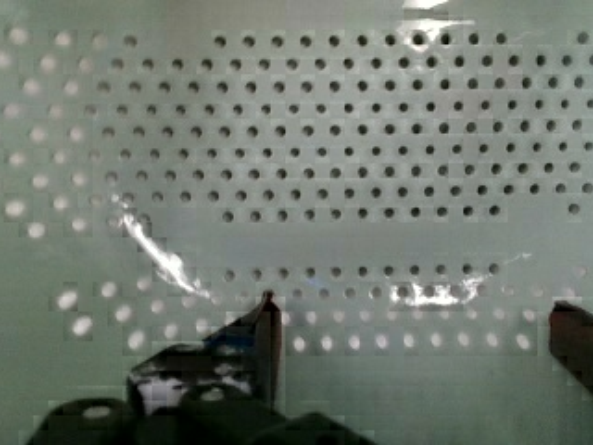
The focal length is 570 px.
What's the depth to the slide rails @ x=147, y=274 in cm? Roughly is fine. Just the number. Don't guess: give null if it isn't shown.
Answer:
null
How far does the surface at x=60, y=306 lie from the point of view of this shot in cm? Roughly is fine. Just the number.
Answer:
19
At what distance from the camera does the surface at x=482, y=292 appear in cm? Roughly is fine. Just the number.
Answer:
18
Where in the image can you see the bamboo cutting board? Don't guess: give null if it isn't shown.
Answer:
null
